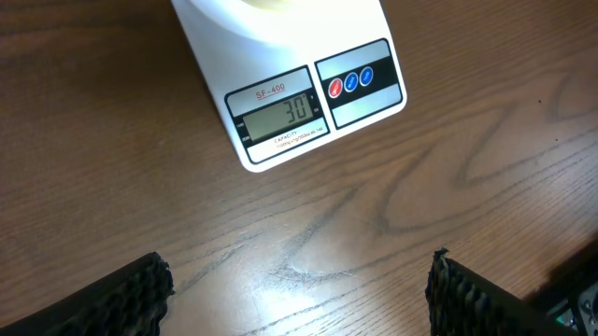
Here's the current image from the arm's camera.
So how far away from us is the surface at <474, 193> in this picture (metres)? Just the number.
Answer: 0.301
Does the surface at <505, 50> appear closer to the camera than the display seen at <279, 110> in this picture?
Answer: No.
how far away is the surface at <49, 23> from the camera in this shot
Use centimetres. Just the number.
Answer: 20.2
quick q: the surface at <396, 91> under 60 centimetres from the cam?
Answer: Yes.
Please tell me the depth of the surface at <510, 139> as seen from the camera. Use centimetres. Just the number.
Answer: 31.2
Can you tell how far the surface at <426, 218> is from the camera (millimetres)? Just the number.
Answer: 287
